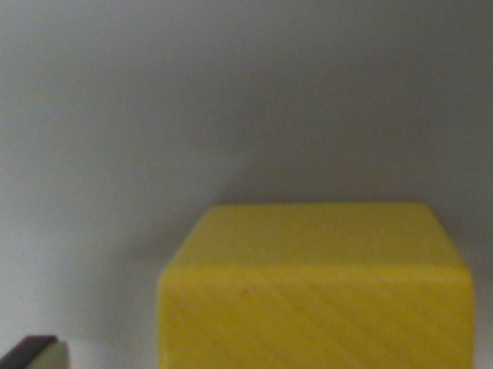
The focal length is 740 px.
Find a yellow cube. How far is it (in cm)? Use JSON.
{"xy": [280, 284], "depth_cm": 10.0}
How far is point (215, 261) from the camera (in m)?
0.104
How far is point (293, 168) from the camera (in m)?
0.143
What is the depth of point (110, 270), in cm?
14.4
